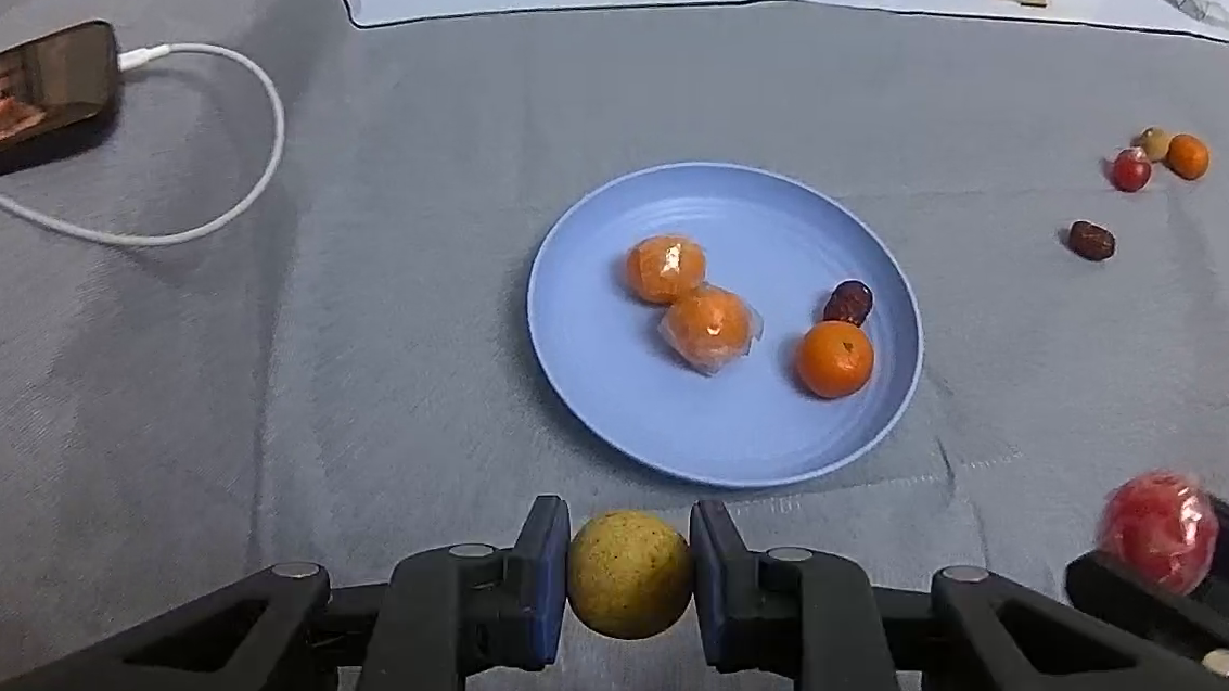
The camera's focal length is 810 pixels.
- Spin the picture half a turn in its own plane. Which side of the small yellow fruit at x=630, y=564 is the red fruit at x=1160, y=525 on then, left or right?
- left
- Is it accurate to tell a viewer of this photo that the small yellow fruit at x=630, y=564 sits on the left side of the red fruit at x=1160, y=525?
- yes
